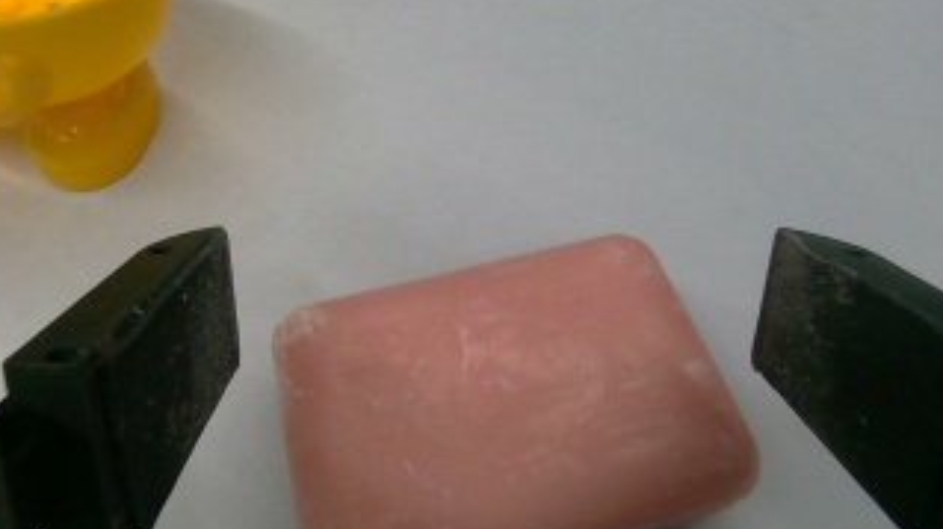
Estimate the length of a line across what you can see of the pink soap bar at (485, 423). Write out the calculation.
Real size ≈ 7.4 cm
Endpoints: (290, 469), (717, 370)
Size in the image = √((717 - 290)² + (469 - 370)²) = 438 px
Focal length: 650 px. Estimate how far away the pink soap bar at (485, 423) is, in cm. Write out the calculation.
Depth = focal length × real size / size in the image = 650 × 7.4 / 438 = 11.0 cm
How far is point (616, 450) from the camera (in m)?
0.104
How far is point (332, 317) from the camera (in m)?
0.116
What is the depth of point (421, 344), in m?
0.113
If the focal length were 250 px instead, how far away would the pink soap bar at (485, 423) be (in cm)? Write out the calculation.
Depth = focal length × real size / size in the image = 250 × 7.4 / 438 = 4.2 cm
